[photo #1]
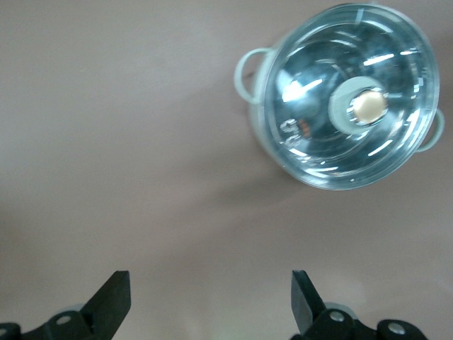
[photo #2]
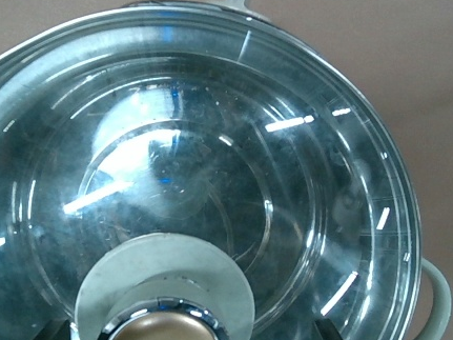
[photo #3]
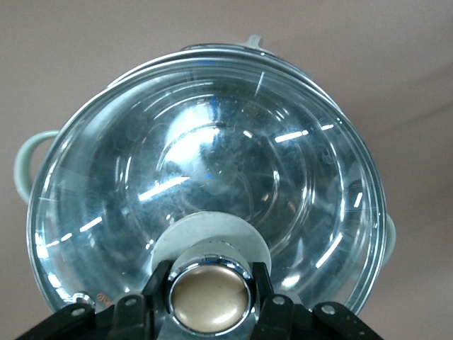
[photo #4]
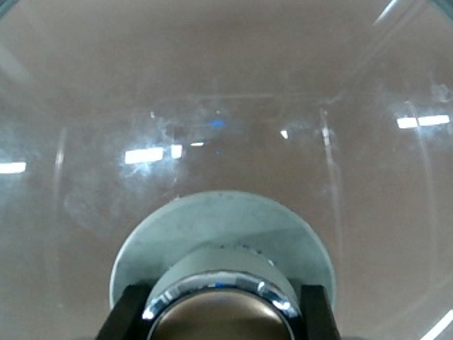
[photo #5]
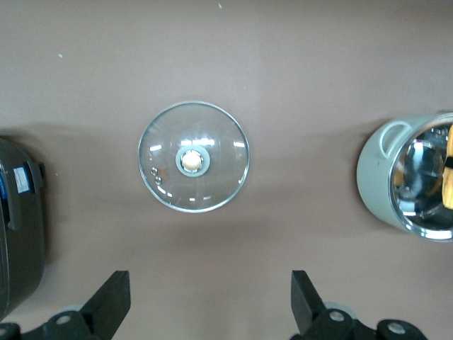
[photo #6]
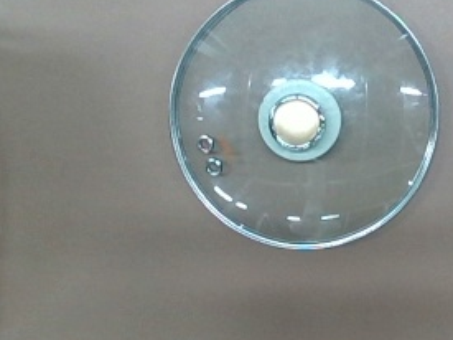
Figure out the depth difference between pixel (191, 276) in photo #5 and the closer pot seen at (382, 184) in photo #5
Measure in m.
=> around 0.120 meters
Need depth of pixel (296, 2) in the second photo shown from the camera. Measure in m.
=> around 0.307 meters
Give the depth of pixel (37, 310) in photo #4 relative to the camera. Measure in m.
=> around 0.242 meters
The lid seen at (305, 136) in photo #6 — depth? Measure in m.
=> around 0.514 meters
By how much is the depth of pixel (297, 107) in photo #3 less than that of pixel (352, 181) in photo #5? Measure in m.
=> 0.432 meters
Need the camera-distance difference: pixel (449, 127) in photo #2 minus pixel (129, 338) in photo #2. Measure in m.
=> around 0.209 meters
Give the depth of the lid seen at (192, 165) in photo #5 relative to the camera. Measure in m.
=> around 0.539 meters
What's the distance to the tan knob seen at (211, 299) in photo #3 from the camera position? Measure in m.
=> around 0.137 meters
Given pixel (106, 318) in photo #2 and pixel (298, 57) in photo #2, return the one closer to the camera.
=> pixel (106, 318) in photo #2
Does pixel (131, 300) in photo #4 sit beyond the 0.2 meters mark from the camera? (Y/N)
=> N
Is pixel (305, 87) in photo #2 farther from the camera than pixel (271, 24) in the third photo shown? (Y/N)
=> N
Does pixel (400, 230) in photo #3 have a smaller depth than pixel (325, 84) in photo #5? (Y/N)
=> Y
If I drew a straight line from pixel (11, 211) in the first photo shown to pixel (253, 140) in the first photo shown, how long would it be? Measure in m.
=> around 0.484 meters
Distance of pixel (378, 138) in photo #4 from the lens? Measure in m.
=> around 0.376 meters
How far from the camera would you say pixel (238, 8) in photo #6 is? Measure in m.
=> around 0.566 meters
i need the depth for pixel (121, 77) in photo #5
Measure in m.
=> around 0.568 meters
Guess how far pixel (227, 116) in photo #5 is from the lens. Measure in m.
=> around 0.588 meters
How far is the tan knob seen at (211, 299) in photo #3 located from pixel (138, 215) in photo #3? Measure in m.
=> around 0.120 meters
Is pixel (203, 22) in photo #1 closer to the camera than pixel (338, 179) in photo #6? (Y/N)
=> Y
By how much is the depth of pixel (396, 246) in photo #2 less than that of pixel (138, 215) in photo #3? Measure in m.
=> 0.032 meters
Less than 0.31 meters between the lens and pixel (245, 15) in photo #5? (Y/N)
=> N
